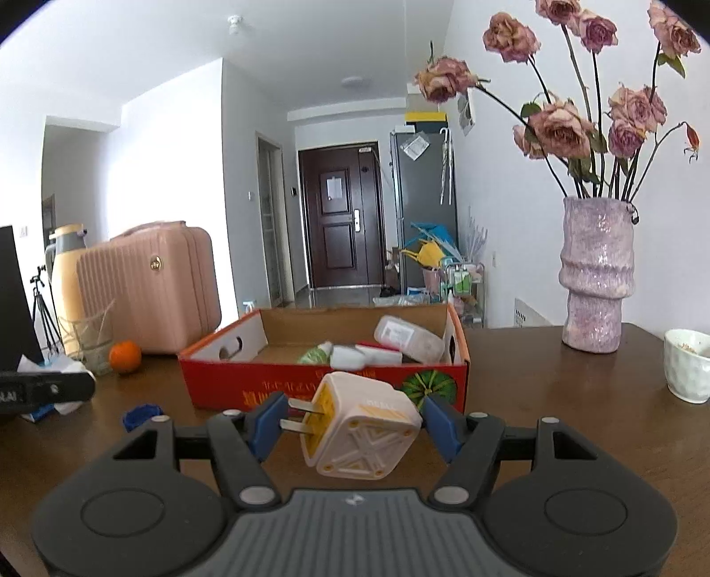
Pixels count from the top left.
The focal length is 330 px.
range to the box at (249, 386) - 0.33 metres
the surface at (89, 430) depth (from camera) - 0.30 metres
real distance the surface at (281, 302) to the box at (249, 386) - 3.78 metres
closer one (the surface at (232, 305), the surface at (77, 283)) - the surface at (77, 283)
